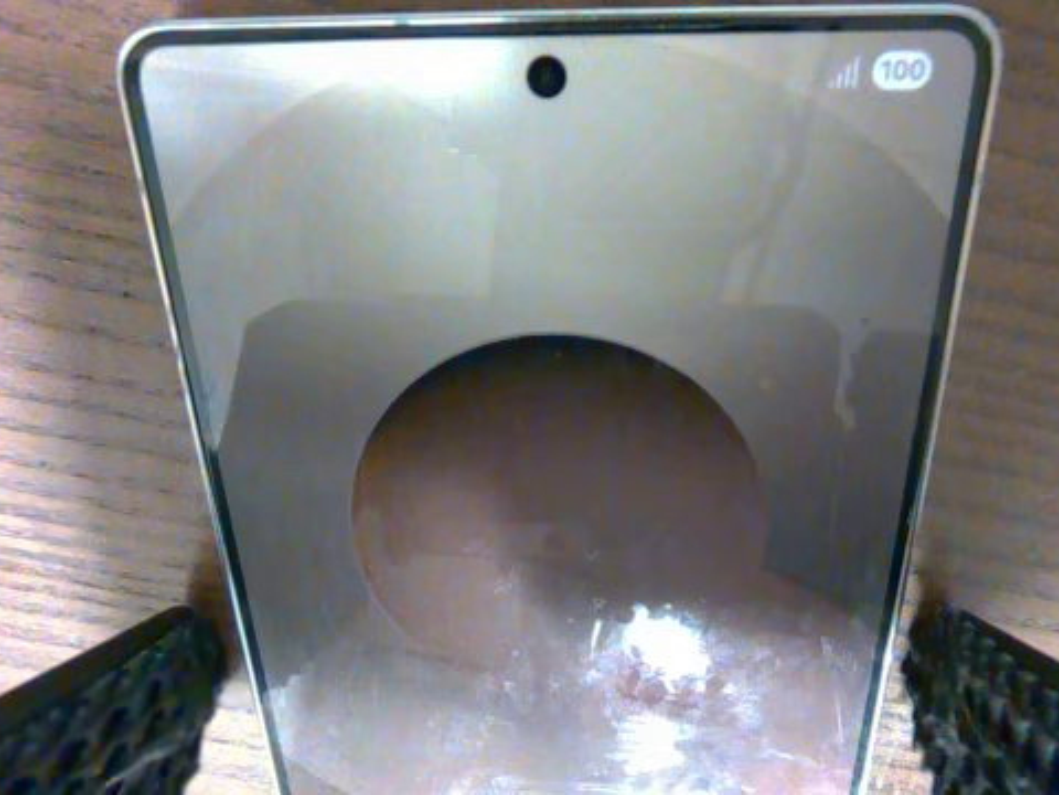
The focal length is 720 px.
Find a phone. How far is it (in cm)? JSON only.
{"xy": [561, 239], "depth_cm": 7.0}
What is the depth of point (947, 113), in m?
0.067
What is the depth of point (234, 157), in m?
0.068
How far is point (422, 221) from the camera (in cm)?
7.0
